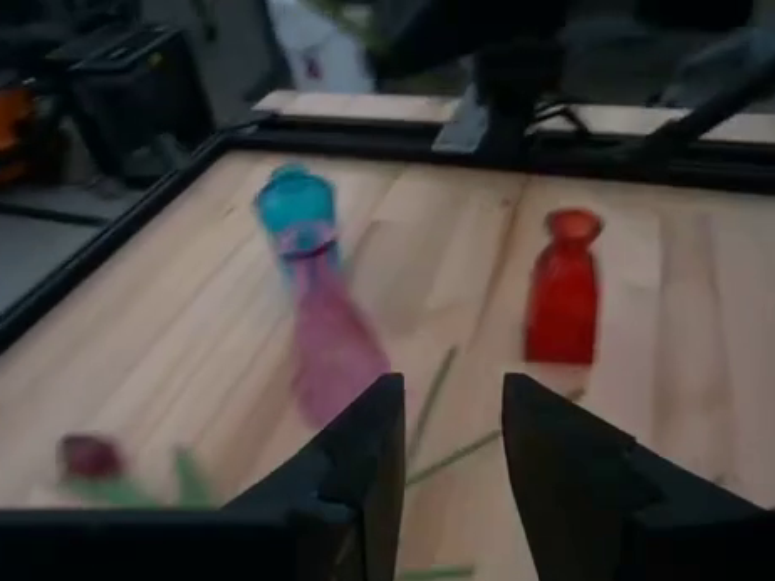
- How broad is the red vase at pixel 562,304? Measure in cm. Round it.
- It measures about 4 cm.
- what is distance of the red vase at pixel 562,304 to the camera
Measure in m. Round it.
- Its depth is about 0.37 m.
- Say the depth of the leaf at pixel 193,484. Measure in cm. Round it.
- The leaf at pixel 193,484 sits about 35 cm away.
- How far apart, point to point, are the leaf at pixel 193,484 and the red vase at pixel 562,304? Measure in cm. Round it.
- I'd say 27 cm.
